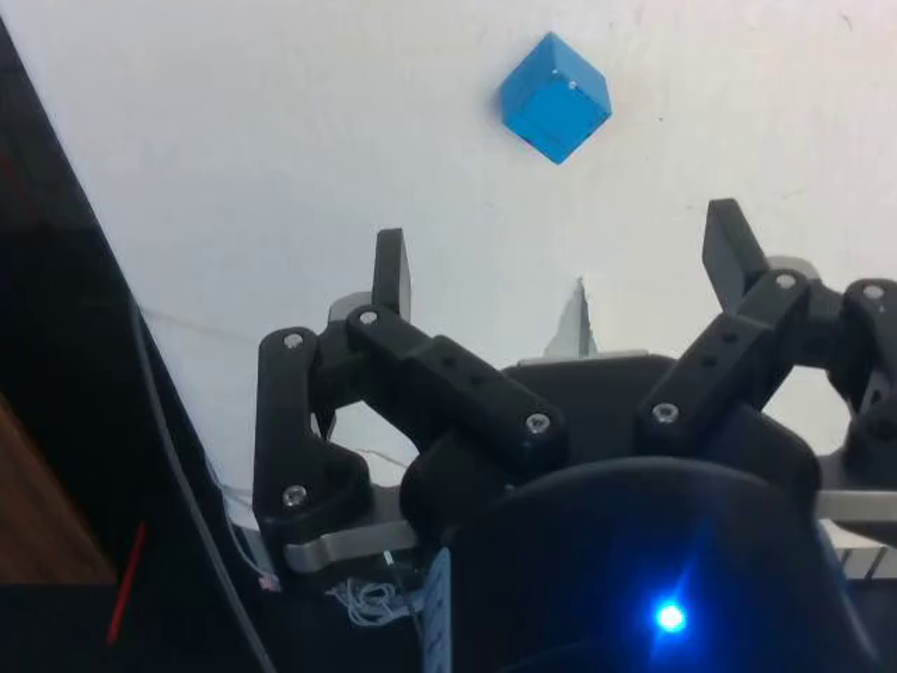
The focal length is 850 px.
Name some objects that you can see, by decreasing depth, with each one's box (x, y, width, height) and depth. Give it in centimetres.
1. red stick: [107, 522, 39, 124]; 116.7 cm
2. blue cube: [500, 34, 111, 130]; 52.1 cm

